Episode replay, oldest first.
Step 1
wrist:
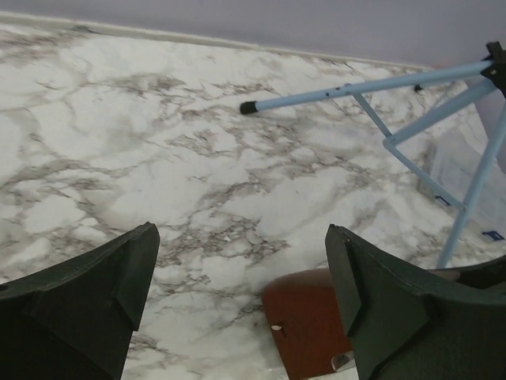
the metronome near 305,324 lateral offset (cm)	right: 5.9
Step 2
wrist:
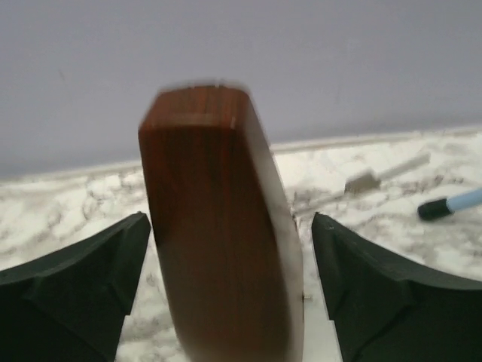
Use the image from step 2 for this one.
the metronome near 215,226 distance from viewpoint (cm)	11.8
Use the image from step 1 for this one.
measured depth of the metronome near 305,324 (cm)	32.2
